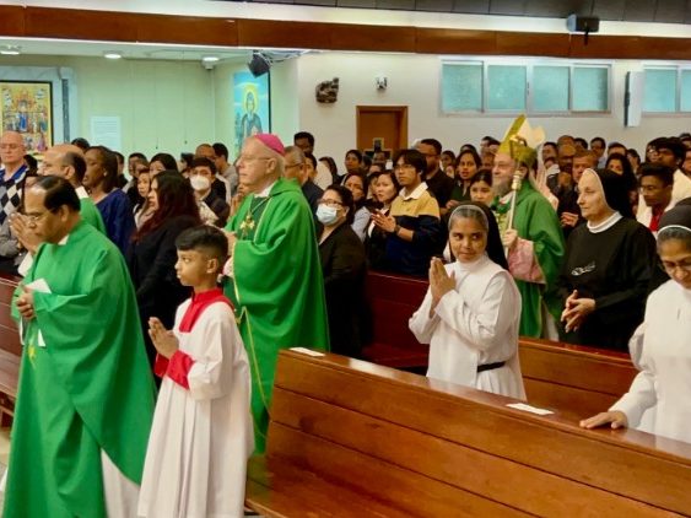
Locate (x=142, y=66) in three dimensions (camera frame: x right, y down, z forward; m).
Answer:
(-2.81, -2.67, 16.57)

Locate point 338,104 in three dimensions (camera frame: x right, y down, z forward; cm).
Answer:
(-10, -216, 1665)

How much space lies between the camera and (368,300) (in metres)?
7.17

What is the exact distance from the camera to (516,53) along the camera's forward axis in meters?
17.5

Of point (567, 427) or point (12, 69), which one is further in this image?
point (12, 69)

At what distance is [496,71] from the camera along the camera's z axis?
710 inches

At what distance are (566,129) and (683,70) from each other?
2612 mm

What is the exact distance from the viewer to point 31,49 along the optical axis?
15730 millimetres

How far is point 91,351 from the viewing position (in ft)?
16.5

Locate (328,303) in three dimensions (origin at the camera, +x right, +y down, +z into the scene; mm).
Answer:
(-102, 267, 7073)

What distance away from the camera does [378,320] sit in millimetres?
8239

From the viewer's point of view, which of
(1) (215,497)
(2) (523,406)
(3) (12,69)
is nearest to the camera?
(2) (523,406)

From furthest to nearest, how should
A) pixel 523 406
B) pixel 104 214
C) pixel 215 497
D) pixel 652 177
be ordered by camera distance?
pixel 104 214 > pixel 652 177 > pixel 215 497 > pixel 523 406

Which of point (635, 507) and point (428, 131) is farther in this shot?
point (428, 131)

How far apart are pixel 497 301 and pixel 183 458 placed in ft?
4.70

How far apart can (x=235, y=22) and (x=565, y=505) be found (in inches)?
476

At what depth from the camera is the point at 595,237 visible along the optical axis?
18.9 ft

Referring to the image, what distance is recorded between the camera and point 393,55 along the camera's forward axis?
669 inches

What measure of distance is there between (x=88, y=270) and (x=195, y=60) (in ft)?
39.6

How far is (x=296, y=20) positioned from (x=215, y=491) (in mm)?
11532

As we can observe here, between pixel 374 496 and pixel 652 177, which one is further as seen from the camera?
pixel 652 177

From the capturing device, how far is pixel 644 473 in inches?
133

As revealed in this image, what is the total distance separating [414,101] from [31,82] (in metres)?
5.40
